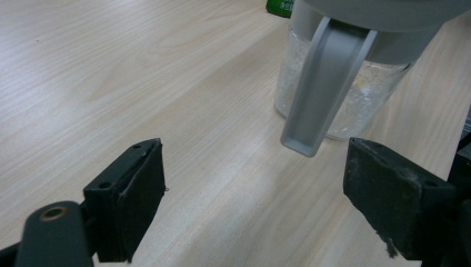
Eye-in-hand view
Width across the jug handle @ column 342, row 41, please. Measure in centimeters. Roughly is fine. 2 centimeters
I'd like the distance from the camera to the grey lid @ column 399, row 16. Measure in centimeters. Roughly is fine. 9 centimeters
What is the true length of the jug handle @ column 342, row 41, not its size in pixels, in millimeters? 69 millimeters
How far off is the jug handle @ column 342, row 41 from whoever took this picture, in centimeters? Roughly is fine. 10 centimeters
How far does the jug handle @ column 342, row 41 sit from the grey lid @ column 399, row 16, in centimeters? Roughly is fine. 2 centimeters
